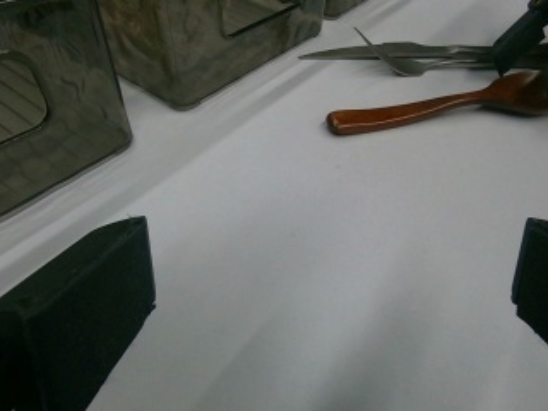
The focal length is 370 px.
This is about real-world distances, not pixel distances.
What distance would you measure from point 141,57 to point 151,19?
3.1cm

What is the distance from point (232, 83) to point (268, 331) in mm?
163

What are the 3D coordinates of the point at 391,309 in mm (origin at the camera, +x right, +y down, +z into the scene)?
(47, 41, 145)

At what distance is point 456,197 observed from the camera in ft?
0.609

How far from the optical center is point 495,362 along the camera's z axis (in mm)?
132

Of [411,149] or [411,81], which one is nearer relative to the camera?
[411,149]

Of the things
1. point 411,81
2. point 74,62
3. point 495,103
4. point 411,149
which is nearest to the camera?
point 74,62

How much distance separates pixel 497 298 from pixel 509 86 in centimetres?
15.3

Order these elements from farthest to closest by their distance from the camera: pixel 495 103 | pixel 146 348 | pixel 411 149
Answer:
pixel 495 103, pixel 411 149, pixel 146 348

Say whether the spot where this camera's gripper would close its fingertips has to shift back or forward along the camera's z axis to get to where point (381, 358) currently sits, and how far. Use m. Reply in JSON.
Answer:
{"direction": "forward", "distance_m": 0.020}

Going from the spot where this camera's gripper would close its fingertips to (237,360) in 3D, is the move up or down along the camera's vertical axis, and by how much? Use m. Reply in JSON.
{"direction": "down", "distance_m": 0.047}

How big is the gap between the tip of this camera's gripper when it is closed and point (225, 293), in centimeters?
5.7

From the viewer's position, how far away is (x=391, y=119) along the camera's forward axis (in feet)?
0.704

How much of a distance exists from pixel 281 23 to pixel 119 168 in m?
0.142

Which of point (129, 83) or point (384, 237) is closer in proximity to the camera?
point (384, 237)

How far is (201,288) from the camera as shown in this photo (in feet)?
0.486

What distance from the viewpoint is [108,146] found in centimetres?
18.7

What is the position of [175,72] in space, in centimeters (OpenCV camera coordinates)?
(-5.2, -7.1, 20.1)

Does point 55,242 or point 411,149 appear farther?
point 411,149

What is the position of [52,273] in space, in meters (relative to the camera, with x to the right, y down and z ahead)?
(-0.036, 0.011, 0.063)

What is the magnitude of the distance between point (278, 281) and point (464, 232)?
9.3cm

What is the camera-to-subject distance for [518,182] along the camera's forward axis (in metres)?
0.195

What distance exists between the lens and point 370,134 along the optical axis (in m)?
0.215

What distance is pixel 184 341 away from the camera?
13.5cm

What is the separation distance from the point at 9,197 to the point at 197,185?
0.076m

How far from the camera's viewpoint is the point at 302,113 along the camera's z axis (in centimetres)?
22.4

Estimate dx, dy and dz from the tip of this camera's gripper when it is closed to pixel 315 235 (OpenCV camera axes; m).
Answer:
(0.001, 0.006, 0.054)
